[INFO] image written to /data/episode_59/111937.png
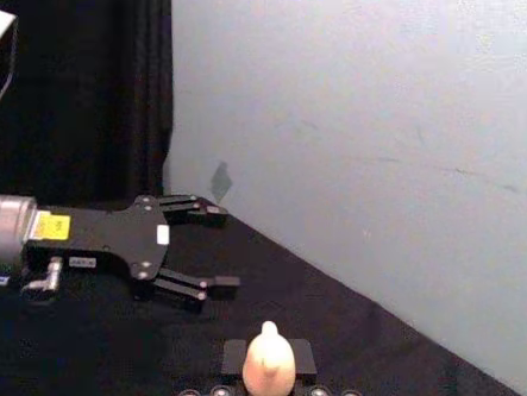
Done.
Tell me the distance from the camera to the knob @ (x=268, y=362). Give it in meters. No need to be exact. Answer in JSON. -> {"value_m": 0.13}
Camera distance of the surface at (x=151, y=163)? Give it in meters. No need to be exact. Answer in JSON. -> {"value_m": 0.97}
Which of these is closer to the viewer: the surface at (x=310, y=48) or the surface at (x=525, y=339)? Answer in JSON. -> {"value": "surface at (x=525, y=339)"}
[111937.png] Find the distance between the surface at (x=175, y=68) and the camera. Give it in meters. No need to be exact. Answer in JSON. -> {"value_m": 0.93}
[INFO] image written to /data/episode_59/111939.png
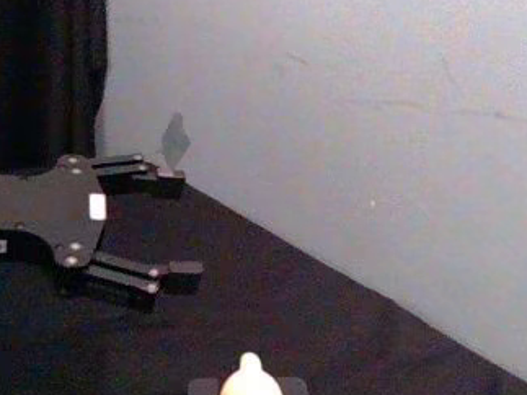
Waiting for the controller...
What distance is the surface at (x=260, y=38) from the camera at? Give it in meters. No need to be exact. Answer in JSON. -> {"value_m": 0.66}
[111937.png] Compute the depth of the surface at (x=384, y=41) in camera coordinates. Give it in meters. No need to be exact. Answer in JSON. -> {"value_m": 0.52}
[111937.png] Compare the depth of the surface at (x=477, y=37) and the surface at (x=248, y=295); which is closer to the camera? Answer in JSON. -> {"value": "surface at (x=477, y=37)"}
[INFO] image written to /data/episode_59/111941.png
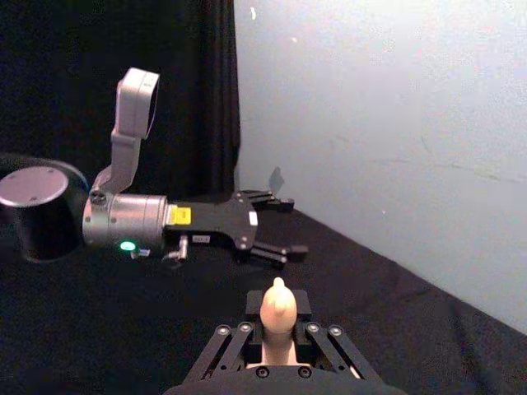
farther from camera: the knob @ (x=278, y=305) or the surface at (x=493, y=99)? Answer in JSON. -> {"value": "surface at (x=493, y=99)"}
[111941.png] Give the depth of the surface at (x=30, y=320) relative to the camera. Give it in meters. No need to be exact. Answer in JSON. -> {"value_m": 0.38}
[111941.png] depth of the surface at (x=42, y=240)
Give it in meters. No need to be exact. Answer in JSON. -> {"value_m": 0.30}
